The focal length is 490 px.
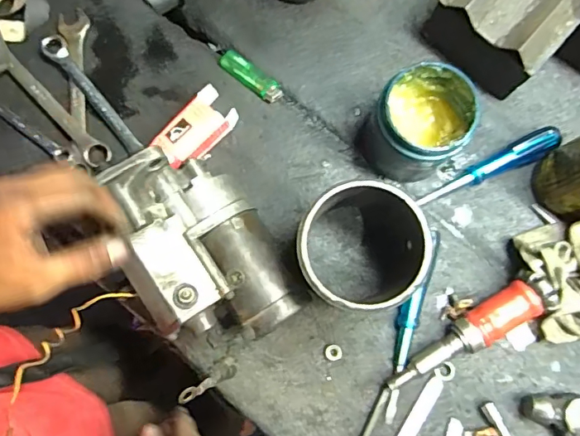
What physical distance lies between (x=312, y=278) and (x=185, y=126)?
221 millimetres

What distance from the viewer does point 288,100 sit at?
0.549 m

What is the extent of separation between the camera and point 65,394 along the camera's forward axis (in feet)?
1.596

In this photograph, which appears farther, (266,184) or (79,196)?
(266,184)

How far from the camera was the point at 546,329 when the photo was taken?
49.3 centimetres

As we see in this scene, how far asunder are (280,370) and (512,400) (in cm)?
23.7

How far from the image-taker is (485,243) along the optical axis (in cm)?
52.2

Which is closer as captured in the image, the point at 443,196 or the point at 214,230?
the point at 214,230

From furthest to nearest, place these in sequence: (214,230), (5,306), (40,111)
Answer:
(40,111)
(214,230)
(5,306)

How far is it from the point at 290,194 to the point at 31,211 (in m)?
0.268

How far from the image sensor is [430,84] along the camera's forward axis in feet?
1.566

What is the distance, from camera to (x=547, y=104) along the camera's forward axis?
55.0 cm

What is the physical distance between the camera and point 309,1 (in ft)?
1.840

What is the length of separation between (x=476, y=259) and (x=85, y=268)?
385 mm

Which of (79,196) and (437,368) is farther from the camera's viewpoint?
(437,368)

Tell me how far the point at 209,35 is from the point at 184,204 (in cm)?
23.3

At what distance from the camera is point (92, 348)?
2.077ft

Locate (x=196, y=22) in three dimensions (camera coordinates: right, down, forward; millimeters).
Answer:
(-112, -234, 586)

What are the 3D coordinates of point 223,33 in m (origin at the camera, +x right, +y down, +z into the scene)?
(-0.077, -0.214, 0.566)

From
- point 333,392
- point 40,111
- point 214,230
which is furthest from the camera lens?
point 40,111

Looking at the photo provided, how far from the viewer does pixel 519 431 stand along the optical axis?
1.601ft

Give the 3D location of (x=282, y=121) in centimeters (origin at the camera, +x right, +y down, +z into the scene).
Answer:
(-0.8, -10.8, 54.6)

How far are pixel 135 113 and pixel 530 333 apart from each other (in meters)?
0.492
